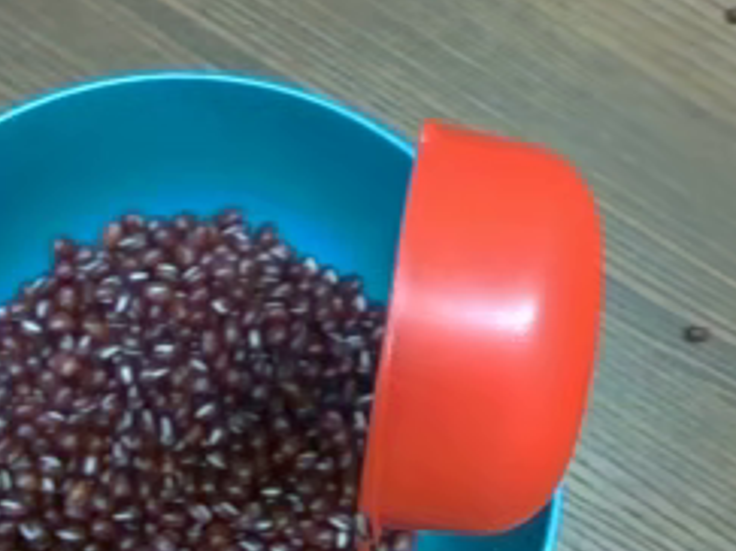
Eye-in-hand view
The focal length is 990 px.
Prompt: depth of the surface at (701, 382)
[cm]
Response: 34.9 cm

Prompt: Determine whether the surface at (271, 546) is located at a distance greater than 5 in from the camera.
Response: Yes

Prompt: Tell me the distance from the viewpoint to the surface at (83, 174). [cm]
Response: 25.2 cm

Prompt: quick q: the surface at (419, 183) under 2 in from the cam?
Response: No

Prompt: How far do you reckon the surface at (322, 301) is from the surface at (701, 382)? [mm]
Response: 154 mm

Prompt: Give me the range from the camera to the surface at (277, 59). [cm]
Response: 35.0 cm

